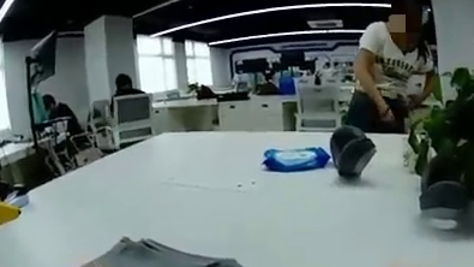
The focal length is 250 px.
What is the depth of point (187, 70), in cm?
601.0
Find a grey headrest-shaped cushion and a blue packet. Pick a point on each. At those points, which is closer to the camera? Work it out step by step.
Grey headrest-shaped cushion: at (352, 148), depth ≈ 52.5 cm
Blue packet: at (306, 158), depth ≈ 67.0 cm
Comparison: 52.5 < 67.0
Answer: grey headrest-shaped cushion
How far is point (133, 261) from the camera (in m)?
0.294
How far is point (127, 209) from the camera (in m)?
0.507
